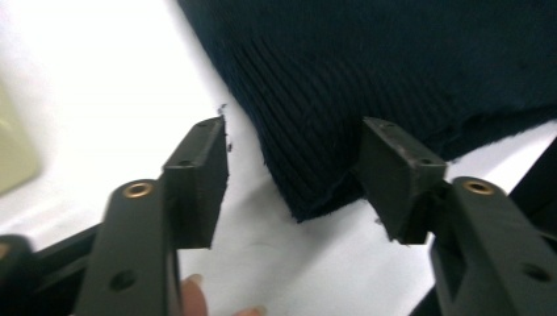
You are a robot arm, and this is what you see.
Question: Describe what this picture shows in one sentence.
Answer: Two dark gripper jaws are open on either side of the corner of a dark, ribbed piece of fabric lying on a white surface, with fingertips visible at the bottom edge.

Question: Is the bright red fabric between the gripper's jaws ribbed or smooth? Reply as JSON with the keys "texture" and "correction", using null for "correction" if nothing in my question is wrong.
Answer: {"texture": "ribbed", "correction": "The fabric is dark, not bright red."}

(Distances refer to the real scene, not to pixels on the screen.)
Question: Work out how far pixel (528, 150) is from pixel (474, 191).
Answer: 10.5 cm

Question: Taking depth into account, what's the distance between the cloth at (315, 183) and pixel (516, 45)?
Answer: 15.4 cm

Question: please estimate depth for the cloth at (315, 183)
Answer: 10.4 cm

